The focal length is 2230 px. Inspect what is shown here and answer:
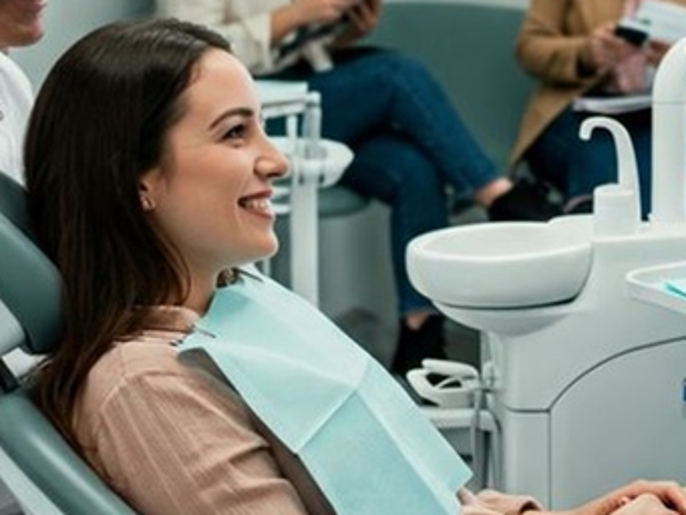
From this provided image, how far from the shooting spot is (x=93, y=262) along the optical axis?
1924mm

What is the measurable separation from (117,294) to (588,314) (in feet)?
2.48

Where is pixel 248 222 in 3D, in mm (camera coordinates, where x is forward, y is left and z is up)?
(1972, 83, 31)

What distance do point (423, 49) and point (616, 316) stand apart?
2.42 metres

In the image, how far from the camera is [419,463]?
1.98 m

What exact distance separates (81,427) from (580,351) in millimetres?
821

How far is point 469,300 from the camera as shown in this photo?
2.48m

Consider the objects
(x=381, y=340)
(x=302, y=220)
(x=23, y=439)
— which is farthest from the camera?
(x=381, y=340)

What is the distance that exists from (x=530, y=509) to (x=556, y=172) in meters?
2.35

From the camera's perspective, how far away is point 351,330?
492 cm

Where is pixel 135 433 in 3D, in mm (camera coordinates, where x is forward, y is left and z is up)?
(1814, 167, -143)

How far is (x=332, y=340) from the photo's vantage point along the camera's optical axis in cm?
205

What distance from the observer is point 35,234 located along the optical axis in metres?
1.96

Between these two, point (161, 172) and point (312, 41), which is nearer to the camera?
point (161, 172)

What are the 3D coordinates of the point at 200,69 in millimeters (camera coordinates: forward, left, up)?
(1969, 125, 165)

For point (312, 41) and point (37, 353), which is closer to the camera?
point (37, 353)

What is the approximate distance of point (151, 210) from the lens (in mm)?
1960

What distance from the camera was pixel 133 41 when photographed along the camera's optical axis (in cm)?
197

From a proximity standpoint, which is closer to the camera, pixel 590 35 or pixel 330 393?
pixel 330 393

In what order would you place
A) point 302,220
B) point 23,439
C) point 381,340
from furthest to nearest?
point 381,340 → point 302,220 → point 23,439

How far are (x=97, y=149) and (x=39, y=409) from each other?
0.23 metres

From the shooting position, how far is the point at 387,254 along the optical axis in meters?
4.91

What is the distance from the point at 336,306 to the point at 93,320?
2.95 m
